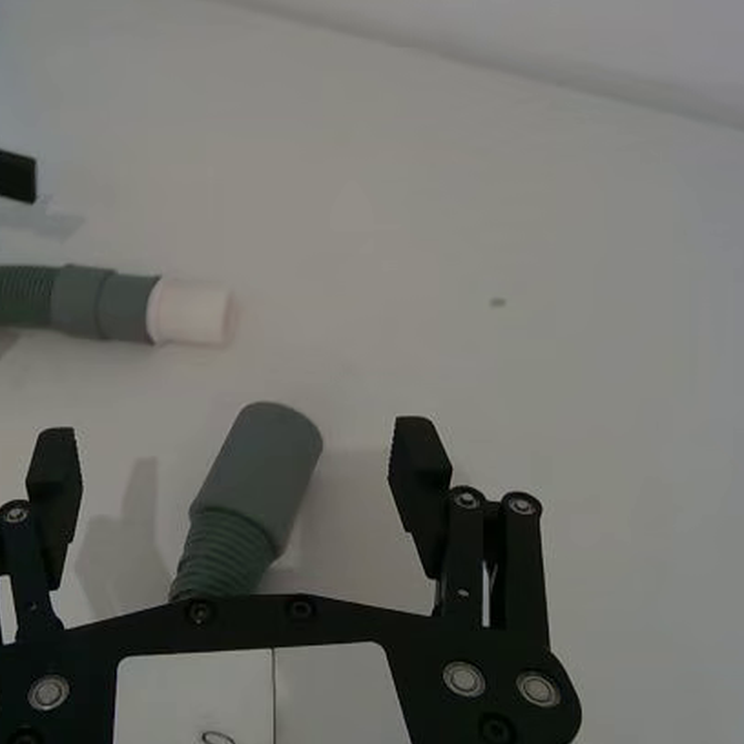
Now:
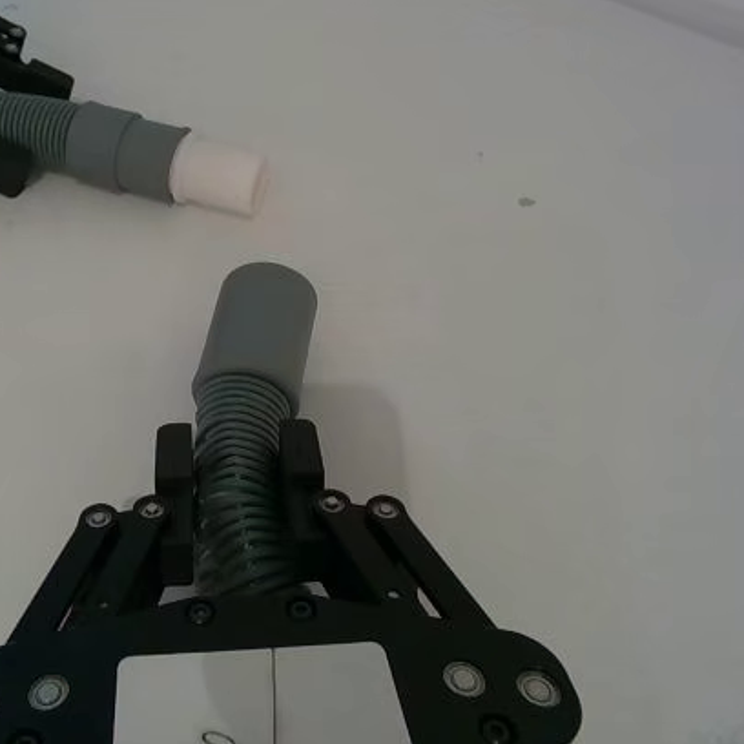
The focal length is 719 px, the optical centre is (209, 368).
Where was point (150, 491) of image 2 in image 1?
hidden
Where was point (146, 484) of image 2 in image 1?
hidden
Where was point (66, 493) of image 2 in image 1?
hidden
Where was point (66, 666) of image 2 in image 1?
on the gripper
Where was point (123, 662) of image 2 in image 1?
on the gripper
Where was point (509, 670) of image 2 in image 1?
on the gripper
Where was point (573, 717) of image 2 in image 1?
on the gripper
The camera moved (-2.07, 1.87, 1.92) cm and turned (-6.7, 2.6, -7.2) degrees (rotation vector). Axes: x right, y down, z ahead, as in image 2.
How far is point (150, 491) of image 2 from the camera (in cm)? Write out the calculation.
Match in image 1: hidden, so can't triangulate
Depth ≈ 19.4 cm
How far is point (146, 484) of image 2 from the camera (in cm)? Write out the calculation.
Match in image 1: hidden, so can't triangulate
Depth ≈ 19.6 cm
